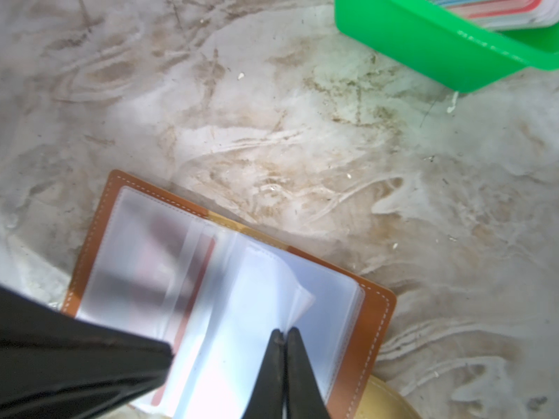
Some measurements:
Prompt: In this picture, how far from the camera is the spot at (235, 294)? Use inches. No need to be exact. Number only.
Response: 5

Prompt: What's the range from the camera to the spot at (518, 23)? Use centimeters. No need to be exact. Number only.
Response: 8

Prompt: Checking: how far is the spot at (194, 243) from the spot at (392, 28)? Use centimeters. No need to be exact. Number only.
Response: 13

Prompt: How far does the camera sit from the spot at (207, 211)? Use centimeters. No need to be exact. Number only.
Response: 13

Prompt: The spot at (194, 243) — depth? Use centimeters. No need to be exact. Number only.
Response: 13

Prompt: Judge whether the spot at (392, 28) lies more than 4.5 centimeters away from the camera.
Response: Yes.

